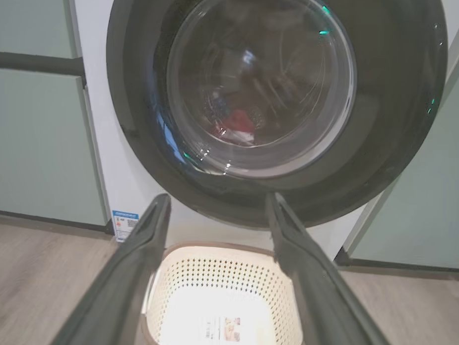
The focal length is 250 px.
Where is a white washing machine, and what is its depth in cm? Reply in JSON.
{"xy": [242, 129], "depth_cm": 49.1}
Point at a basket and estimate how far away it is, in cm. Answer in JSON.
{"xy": [220, 312], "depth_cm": 56.8}
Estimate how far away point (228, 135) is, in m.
0.501
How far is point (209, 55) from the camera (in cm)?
42.3
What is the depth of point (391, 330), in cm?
58.0
